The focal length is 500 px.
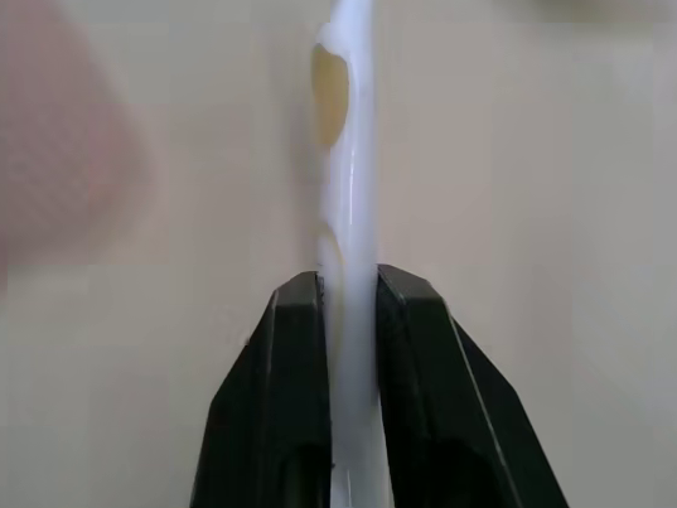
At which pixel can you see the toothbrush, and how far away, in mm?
[349, 183], 102 mm

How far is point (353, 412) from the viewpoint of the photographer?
0.081 meters

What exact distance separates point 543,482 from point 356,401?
3.1 cm

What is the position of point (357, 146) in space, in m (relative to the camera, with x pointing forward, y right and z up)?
(0.100, 0.004, 0.022)

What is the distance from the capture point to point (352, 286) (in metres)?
0.085

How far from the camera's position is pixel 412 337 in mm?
69

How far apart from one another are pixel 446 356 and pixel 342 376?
0.067 feet

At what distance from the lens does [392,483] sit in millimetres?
72

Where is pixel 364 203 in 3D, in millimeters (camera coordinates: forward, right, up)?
(101, 5, 10)

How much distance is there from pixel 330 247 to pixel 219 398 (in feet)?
0.118

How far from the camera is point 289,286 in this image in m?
0.078

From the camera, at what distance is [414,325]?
7.0 cm

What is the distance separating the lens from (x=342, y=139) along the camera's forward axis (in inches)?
3.91

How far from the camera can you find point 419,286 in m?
0.078
